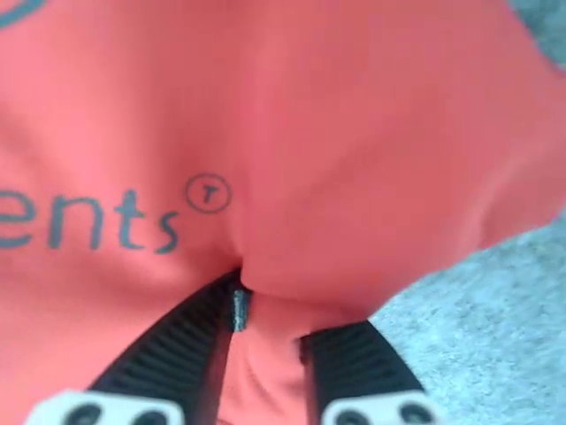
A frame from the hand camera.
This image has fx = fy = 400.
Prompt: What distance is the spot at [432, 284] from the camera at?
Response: 12.2 cm

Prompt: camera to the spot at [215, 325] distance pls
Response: 10.2 cm

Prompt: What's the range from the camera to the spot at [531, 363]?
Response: 15.0 cm

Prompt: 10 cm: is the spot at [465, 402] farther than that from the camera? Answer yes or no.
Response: Yes

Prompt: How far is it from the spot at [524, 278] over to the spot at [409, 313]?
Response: 3.7 cm

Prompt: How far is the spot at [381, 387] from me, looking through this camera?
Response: 8.4 cm

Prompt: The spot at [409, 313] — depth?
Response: 12.8 cm

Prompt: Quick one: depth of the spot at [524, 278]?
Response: 12.3 cm

